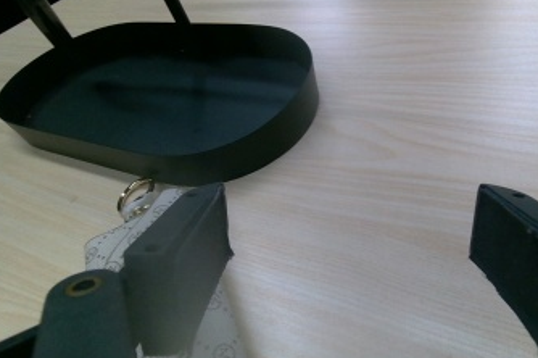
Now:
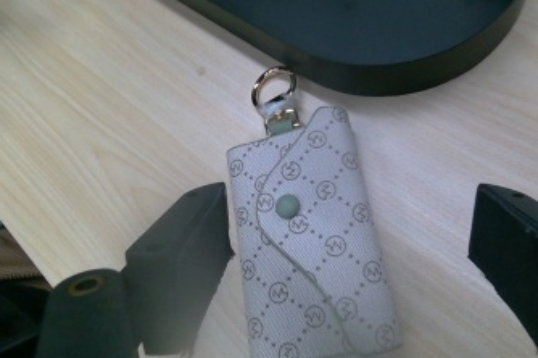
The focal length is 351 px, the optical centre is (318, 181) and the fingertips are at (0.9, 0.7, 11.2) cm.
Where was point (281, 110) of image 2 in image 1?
[139, 206]
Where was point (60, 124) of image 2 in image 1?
out of view
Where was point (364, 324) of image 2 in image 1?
[202, 346]
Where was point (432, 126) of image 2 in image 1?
[266, 192]
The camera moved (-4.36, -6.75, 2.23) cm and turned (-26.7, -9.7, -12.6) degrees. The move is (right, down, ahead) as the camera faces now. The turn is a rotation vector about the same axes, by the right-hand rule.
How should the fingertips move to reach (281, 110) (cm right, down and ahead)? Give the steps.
In image 1: (139, 206)
Lens distortion: small
With the camera's turn undone = (139, 206) rotated by (26.7, 9.7, 12.6) degrees = (212, 4)
Shift in y = 4 - 110 = -106 px
Pixels from centre = 4 - 181 = -177 px
Depth = (focal length · move down - pixels from centre · move ahead) / shift = (351 · (-6.75) - (-177) · 2.23) / (-106) = (-2369.25 - (-394.71)) / (-106) = -1974.54 / (-106) = 18.6 cm
Right of the camera = (x - centre x) · depth / focal length = (281 - 318) · 18.6 / 351 = -2.0 cm
Down from the camera = (y - centre y) · depth / focal length = (110 - 181) · 18.6 / 351 = -3.8 cm
From the fingertips = (right, down, depth) - fingertips = (-2.0, -3.8, 18.6) - (0.9, 0.7, 11.2) = (-2.9, -4.5, 7.4) cm
Between the fingers? no
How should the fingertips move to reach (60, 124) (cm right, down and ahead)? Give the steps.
In image 1: out of view, so can't triangulate
Depth by eye ≈ 23.2 cm
Right of the camera ≈ -17.2 cm
Down from the camera ≈ -3.8 cm
From the fingertips = (right, down, depth) - fingertips = (-17.2, -3.8, 23.2) - (0.9, 0.7, 11.2) = (-18.1, -4.5, 12.0) cm
Between the fingers? no
